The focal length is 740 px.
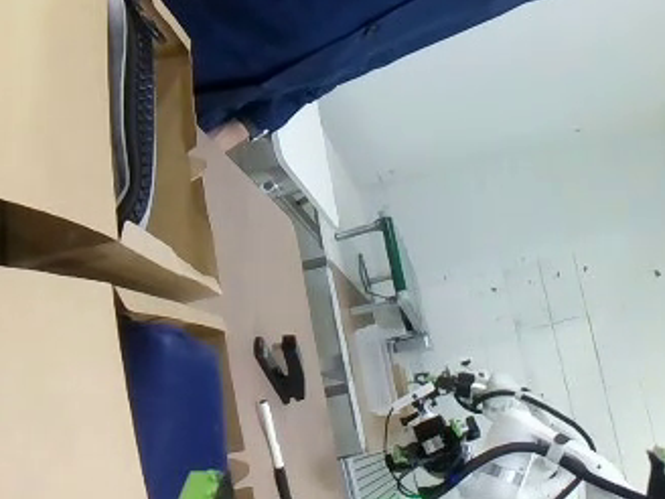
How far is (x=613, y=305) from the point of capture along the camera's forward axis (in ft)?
11.281

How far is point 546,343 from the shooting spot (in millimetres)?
3469

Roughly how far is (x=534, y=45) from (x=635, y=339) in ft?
4.938

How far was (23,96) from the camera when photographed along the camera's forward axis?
35.9cm

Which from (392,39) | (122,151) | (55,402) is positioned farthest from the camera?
(392,39)

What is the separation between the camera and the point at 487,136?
3650 mm

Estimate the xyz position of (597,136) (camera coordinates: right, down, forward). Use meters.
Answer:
(1.381, -0.604, 3.675)

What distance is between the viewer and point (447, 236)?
373.1 cm

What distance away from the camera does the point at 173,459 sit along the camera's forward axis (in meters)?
0.424

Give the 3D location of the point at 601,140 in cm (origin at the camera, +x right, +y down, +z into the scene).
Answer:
(139.8, -58.1, 366.0)

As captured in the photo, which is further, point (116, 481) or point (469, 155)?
point (469, 155)

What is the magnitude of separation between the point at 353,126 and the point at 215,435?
3.153 meters

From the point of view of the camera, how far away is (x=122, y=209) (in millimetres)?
437

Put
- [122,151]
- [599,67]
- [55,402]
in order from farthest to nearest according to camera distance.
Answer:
1. [599,67]
2. [122,151]
3. [55,402]

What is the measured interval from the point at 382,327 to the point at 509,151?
1520mm

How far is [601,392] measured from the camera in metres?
3.338

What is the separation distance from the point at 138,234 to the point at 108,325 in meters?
0.078

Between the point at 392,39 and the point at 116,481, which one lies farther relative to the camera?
the point at 392,39

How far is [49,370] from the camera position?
0.334 meters

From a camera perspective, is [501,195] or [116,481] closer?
[116,481]

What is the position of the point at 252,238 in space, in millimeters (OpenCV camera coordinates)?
(-113, -16, 1029)

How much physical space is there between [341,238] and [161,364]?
6.071ft

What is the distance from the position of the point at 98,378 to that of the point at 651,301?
3474 millimetres
